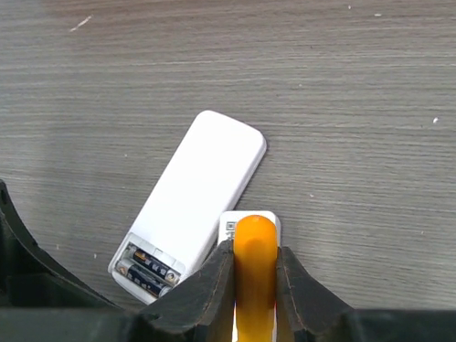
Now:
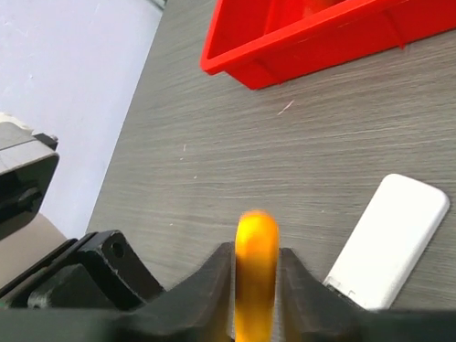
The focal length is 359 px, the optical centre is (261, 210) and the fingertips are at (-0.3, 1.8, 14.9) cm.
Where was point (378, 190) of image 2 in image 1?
[191, 129]
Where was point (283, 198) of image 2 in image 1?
[75, 139]
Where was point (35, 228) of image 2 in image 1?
out of view
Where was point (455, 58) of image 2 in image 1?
out of view
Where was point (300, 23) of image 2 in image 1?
out of view
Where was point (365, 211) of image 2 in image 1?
[174, 154]
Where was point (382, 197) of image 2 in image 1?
[195, 137]
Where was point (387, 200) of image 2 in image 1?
[201, 140]
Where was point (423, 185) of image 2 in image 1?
[241, 124]
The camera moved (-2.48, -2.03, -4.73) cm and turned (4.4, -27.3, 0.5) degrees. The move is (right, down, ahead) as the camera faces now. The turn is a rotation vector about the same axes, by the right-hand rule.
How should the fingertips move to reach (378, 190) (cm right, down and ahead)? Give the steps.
Same point in image 1: (191, 129)
Lens distortion: small
Without the rotation = (191, 129) rotated by (-4.4, 27.3, -0.5) degrees = (365, 156)
Shift in y = 156 - 190 = -34 px
Pixels from centre = 156 - 210 = -54 px
Depth = (focal length * move down - pixels from centre * move ahead) / shift = (359 * (-2.03) - (-54) * (-4.73)) / (-34) = (-728.77 - 255.42) / (-34) = -984.19 / (-34) = 28.9 cm
Right of the camera = (x - centre x) * depth / focal length = (378 - 261) * 28.9 / 359 = 9.4 cm
Down from the camera = (y - centre y) * depth / focal length = (190 - 210) * 28.9 / 359 = -1.6 cm
Offset = (right, down, depth) - fingertips = (9.4, -1.6, 28.9) - (-0.3, 1.8, 14.9) = (9.7, -3.4, 14.0) cm
Between the fingers? no
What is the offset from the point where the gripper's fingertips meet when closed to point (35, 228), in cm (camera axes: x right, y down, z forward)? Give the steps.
Same point in image 1: out of view, so can't triangulate
Depth by eye ~ 15.9 cm
Right of the camera ~ -10.2 cm
Down from the camera ~ 0.8 cm
Offset = (right, down, depth) - fingertips = (-10.2, 0.8, 15.9) - (-0.3, 1.8, 14.9) = (-9.9, -1.0, 1.0) cm
Between the fingers? no
